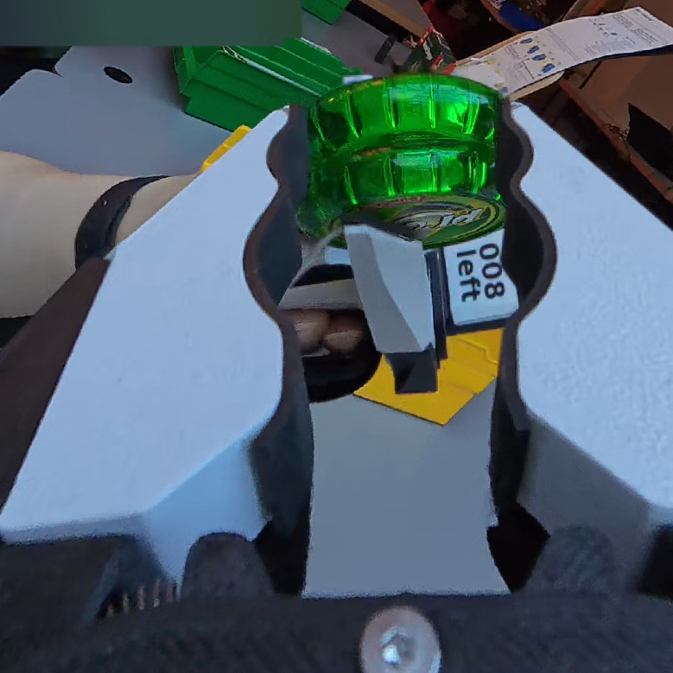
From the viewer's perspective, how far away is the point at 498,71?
1.270 meters

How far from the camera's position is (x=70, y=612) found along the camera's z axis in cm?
6.6

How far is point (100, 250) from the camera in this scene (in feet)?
1.204

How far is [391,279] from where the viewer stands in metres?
0.170

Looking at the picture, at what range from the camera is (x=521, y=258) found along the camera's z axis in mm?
102

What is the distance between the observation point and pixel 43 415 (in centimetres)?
8.0

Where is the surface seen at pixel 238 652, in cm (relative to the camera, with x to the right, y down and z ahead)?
(-0.6, 2.1, 5.9)

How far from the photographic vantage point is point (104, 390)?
8.1cm

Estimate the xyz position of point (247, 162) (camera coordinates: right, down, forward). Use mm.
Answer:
(-14, -30, 110)

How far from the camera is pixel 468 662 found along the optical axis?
0.185ft

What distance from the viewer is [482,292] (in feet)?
0.966
